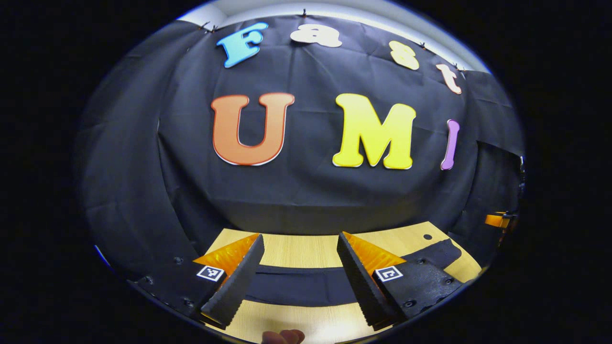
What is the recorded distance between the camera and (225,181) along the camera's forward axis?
20.90 inches

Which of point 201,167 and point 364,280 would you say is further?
point 201,167

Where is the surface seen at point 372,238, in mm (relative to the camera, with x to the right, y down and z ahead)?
(309, 334, 596)

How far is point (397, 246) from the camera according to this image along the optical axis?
52.7 cm

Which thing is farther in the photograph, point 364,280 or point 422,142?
point 422,142

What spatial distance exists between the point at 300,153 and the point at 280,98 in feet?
0.781

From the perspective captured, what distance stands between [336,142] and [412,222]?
662 millimetres

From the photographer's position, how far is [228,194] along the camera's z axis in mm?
540

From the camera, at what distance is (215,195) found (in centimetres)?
54.1

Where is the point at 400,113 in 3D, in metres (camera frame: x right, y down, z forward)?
(0.387, -0.279, 0.489)

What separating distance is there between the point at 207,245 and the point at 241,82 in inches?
35.43

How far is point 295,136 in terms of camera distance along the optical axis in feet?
1.674

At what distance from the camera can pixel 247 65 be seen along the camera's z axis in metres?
0.429

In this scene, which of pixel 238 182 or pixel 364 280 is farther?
pixel 238 182

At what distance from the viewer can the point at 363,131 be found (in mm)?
511

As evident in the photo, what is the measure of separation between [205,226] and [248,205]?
0.336m

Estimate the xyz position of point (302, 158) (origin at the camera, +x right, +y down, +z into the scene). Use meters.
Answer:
(-0.010, -0.062, 0.530)

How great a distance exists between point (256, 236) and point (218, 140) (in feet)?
1.672

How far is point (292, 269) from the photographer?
1.276ft

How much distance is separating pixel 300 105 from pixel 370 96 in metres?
0.272

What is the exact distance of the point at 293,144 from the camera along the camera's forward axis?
516 millimetres
